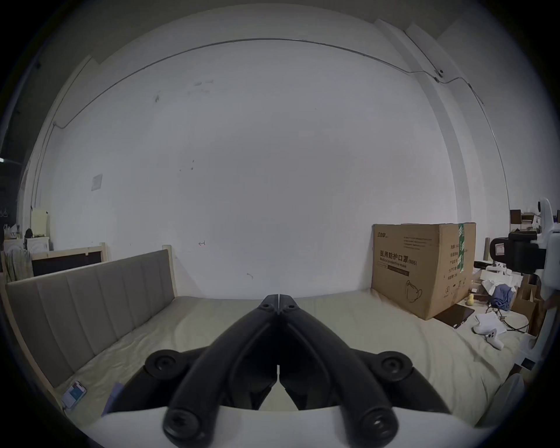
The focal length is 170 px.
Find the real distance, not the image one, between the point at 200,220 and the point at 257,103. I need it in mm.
Approximately 1014 millimeters.
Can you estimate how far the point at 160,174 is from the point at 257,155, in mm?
roughly 779 millimeters
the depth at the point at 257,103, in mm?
I'd estimate 1098 millimeters.
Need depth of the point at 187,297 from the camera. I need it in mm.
Estimated at 1027 millimeters.
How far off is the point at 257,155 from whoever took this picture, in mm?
The camera is 1096 millimeters from the point at 257,155.
